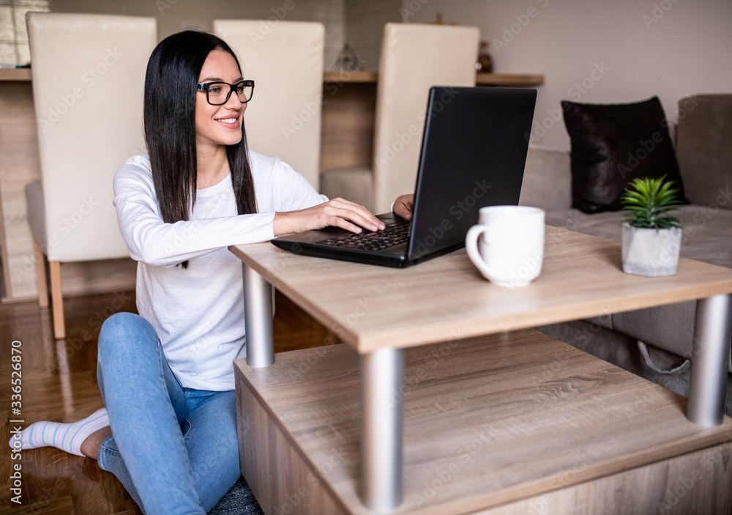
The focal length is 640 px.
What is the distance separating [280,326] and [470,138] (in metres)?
1.48

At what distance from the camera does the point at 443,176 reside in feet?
2.46

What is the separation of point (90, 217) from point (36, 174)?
562mm

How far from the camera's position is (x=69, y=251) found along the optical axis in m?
2.02

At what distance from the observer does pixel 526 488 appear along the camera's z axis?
652 mm

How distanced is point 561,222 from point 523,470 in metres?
1.24

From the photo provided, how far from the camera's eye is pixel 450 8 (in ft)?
11.9

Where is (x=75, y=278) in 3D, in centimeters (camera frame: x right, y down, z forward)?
(-114, 8, 250)

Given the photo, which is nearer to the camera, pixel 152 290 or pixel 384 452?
pixel 384 452

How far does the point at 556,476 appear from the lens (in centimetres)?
67

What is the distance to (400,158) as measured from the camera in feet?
7.62

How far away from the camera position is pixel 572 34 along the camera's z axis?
2.70 meters

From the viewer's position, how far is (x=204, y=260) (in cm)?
116

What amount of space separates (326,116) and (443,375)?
2003 mm

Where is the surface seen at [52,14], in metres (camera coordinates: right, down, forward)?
(-0.90, -0.70, 1.83)

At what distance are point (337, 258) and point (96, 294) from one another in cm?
201

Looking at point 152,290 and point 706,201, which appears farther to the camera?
point 706,201

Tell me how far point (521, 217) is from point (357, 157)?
224cm

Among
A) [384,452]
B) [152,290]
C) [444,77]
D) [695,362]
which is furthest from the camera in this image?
[444,77]

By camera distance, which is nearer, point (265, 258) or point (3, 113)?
point (265, 258)

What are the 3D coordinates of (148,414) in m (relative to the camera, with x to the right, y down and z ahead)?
(-0.31, 0.22, 0.91)

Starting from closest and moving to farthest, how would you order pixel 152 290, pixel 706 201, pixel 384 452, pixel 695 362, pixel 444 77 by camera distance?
pixel 384 452, pixel 695 362, pixel 152 290, pixel 706 201, pixel 444 77

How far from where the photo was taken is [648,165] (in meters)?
1.91
